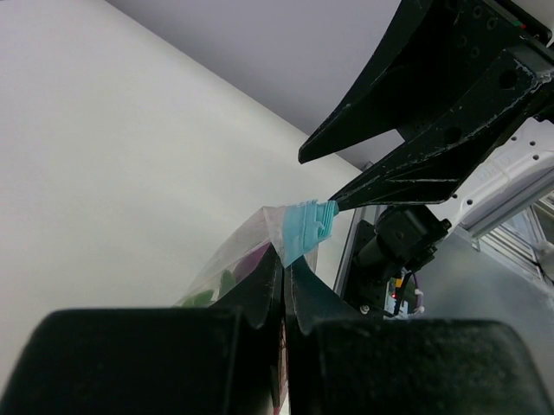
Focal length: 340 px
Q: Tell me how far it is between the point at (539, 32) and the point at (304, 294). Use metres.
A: Close to 0.164 m.
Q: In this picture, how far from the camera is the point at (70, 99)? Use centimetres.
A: It's 49.0 cm away.
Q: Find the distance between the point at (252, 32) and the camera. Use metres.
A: Roughly 0.687 m from the viewpoint.
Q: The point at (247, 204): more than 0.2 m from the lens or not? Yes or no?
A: yes
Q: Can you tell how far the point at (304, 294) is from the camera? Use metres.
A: 0.088 m, roughly.
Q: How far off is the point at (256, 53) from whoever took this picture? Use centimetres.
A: Maybe 71.0 cm.
